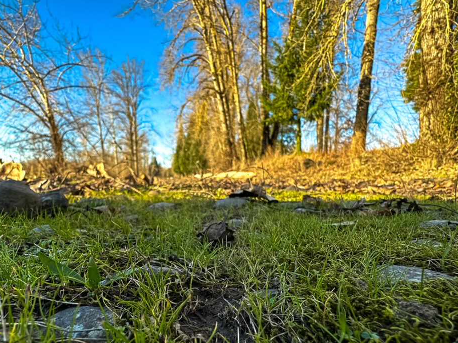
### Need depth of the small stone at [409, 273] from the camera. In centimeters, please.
34.6 cm

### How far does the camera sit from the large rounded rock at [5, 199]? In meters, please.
0.623 m

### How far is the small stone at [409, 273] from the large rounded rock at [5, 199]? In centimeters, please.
64.4 cm

